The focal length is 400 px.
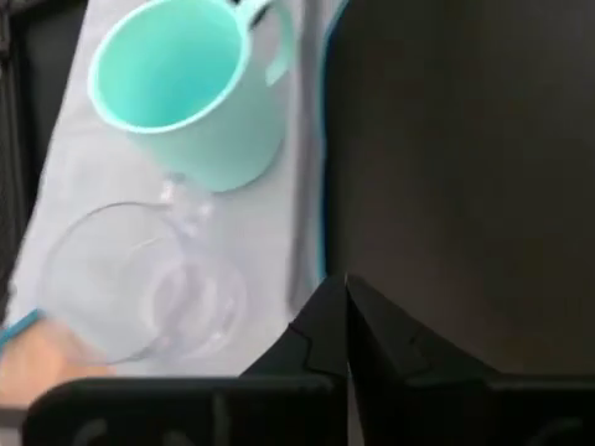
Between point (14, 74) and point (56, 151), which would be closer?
point (56, 151)

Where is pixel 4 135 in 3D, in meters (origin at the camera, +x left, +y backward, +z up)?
(0.373, -0.517, 0.111)

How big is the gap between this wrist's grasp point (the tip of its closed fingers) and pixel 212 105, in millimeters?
123

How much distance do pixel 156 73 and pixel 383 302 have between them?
0.209 metres

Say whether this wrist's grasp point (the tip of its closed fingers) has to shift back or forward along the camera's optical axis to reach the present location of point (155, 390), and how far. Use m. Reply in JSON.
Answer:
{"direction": "back", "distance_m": 0.074}

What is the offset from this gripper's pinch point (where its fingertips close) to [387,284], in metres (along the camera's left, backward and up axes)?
(-0.072, -0.269, -0.038)

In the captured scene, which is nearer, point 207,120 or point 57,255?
point 207,120

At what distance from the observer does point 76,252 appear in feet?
0.934

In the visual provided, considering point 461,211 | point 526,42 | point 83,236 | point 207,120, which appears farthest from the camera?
point 526,42

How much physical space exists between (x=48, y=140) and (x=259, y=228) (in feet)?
1.357

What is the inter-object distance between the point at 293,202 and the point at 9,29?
1.914 ft

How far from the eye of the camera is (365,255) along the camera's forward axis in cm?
39.2

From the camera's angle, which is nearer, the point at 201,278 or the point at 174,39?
the point at 174,39

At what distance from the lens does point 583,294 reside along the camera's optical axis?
33.7 centimetres

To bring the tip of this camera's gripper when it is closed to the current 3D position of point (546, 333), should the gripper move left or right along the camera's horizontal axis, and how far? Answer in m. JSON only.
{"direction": "right", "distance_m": 0.199}

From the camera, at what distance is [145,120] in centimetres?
23.1

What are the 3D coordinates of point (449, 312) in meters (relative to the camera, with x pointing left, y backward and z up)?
(-0.137, -0.356, -0.081)

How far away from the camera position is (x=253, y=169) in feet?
0.849

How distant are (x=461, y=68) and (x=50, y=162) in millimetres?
414

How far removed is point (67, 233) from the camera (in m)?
0.292

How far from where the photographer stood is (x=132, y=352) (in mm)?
247

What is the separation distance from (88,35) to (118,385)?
1.327 feet

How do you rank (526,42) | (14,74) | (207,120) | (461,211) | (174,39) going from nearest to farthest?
1. (207,120)
2. (174,39)
3. (461,211)
4. (526,42)
5. (14,74)

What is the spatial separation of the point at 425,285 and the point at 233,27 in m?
0.272

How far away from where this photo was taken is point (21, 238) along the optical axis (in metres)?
0.462

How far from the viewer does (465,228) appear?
14.91 inches

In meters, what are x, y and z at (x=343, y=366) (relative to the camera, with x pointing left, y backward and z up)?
(-0.007, -0.062, -0.022)
